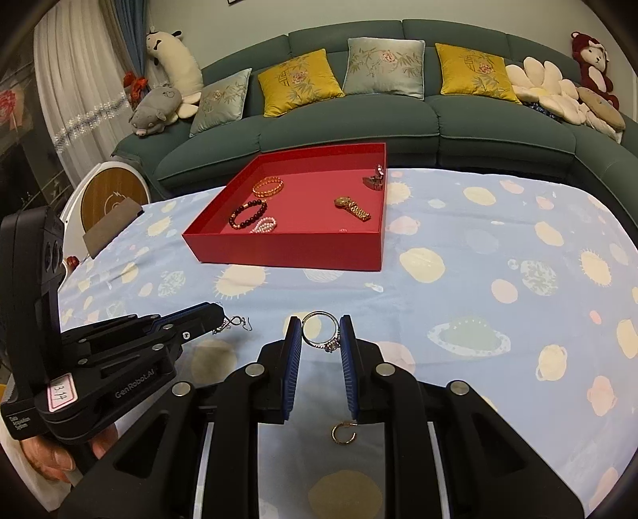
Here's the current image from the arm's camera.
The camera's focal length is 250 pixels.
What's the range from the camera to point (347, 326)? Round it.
11 centimeters
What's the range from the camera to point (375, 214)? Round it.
30 centimeters
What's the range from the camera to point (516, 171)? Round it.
71 centimeters
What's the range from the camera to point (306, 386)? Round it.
17 centimeters
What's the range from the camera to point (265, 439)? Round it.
14 centimeters
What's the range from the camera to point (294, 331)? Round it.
11 centimeters
